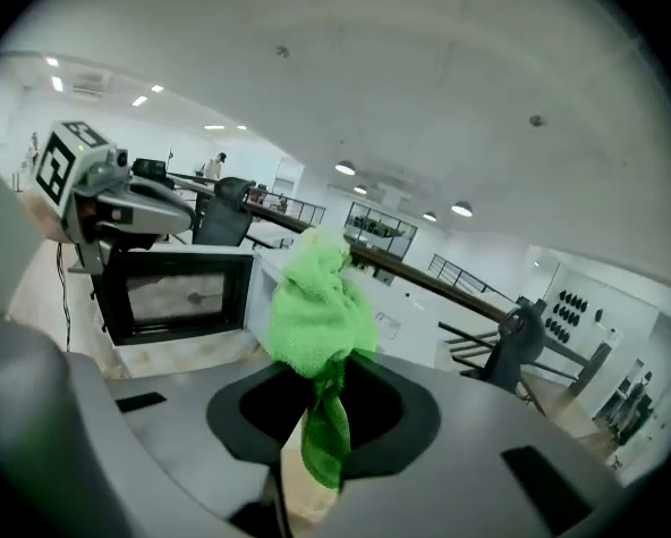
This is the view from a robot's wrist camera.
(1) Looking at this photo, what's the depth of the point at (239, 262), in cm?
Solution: 36.2 centimeters
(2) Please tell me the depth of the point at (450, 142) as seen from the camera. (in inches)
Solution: 98.9 inches
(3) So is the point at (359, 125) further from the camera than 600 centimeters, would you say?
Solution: no
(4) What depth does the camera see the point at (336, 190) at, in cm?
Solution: 653.4 centimeters
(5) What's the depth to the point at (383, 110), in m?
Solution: 2.277 meters
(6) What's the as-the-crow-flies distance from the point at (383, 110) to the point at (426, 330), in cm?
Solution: 352.1 centimeters
